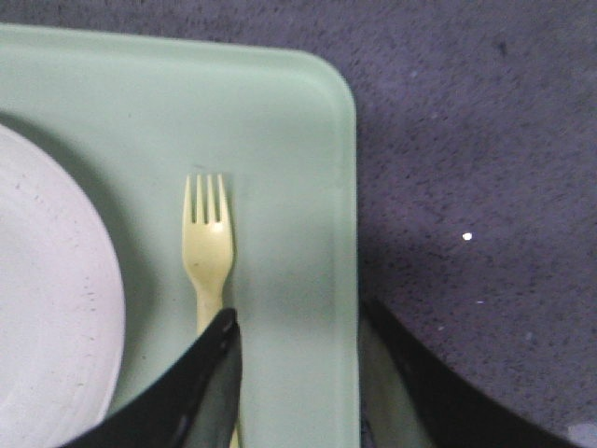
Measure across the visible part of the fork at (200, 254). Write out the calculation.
Actual span ~ 2.5 cm
Endpoints: (182, 256), (232, 252)
Apparent span = sqrt((232 - 182)**2 + (256 - 252)**2) = 50 px
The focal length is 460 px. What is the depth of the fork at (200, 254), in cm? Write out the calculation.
Depth = focal length * actual span / apparent span = 460 * 2.5 / 50 = 23.0 cm
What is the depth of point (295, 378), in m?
0.234
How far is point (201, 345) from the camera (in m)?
0.093
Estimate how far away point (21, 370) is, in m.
0.215
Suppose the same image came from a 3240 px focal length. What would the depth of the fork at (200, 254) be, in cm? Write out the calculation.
Depth = focal length * actual span / apparent span = 3240 * 2.5 / 50 = 162.0 cm
